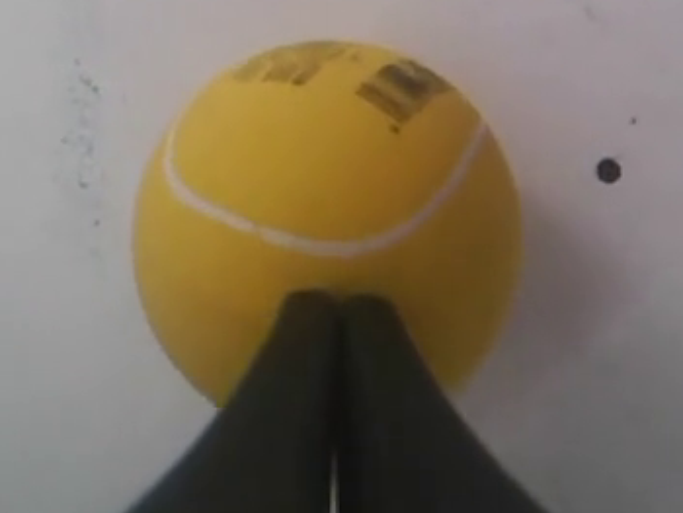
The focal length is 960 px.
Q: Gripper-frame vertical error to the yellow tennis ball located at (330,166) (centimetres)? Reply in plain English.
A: Looking through the wrist camera, the vertical separation between the gripper's forward line and the yellow tennis ball located at (330,166) is 2.3 cm up.
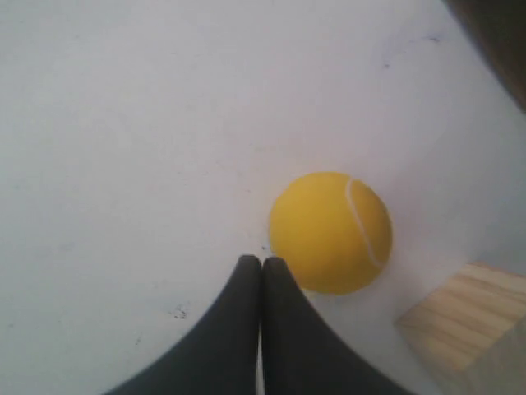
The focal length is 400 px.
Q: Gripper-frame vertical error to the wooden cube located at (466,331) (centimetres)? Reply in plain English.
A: Looking through the wrist camera, the vertical separation between the gripper's forward line and the wooden cube located at (466,331) is 5.6 cm down.
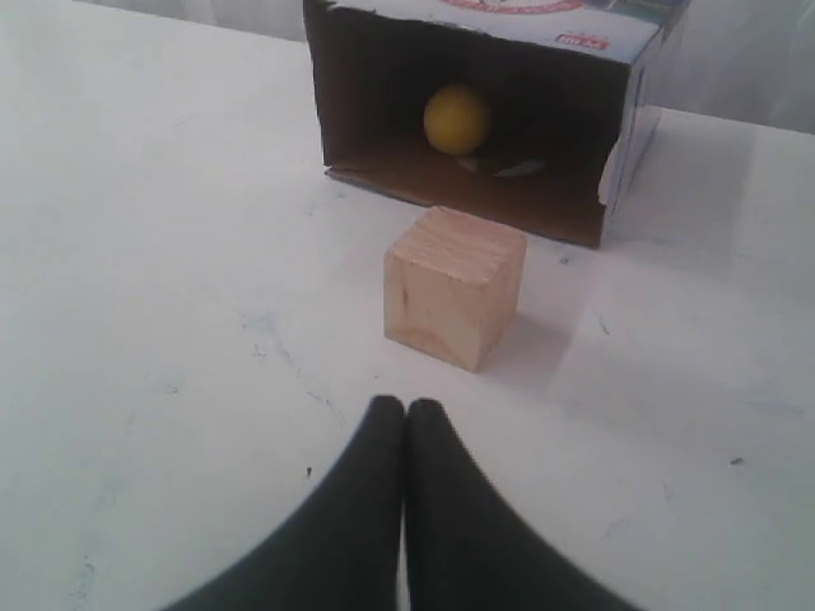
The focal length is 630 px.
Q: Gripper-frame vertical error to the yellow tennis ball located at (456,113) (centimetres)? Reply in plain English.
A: Looking through the wrist camera, the vertical separation between the gripper's forward line and the yellow tennis ball located at (456,113) is 1.9 cm up.
